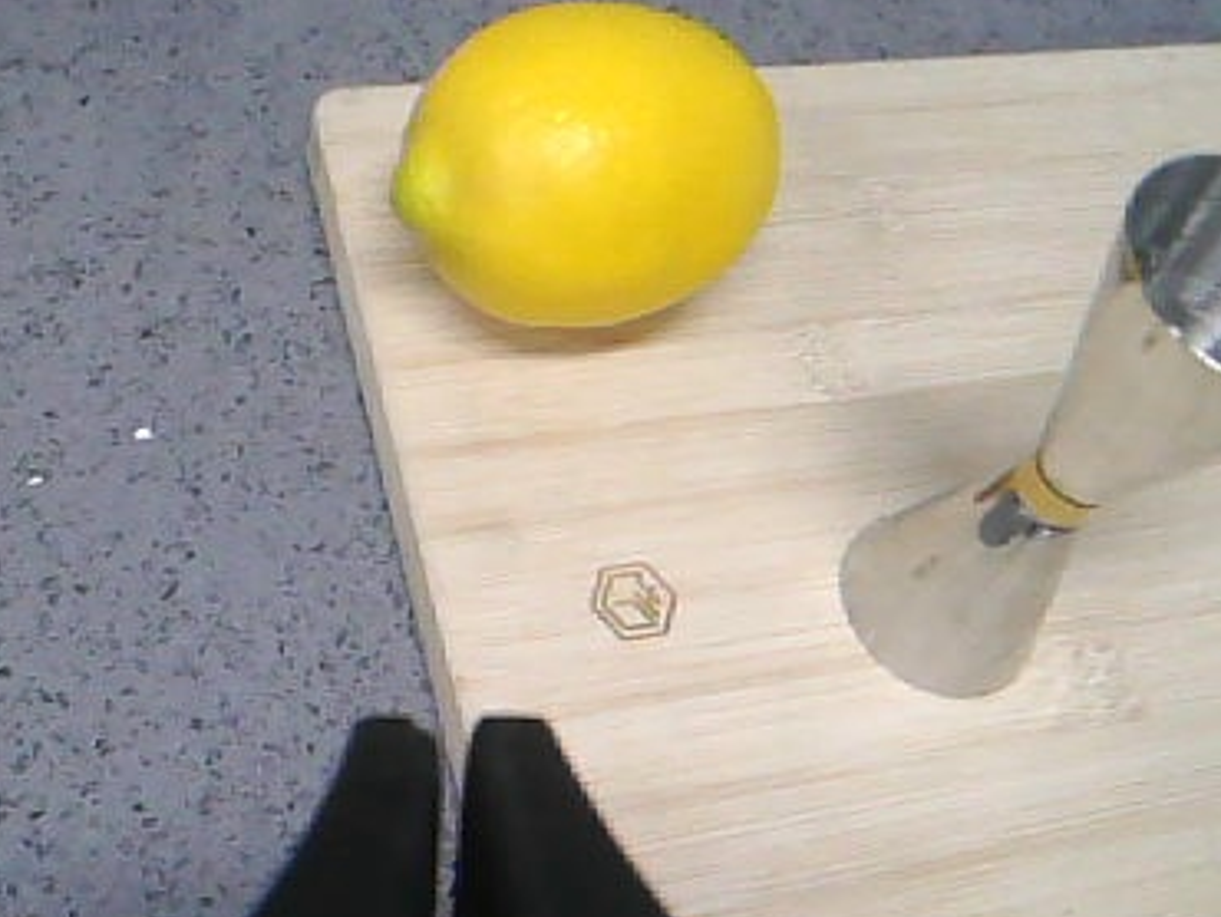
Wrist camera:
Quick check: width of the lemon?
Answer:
0.078 meters.
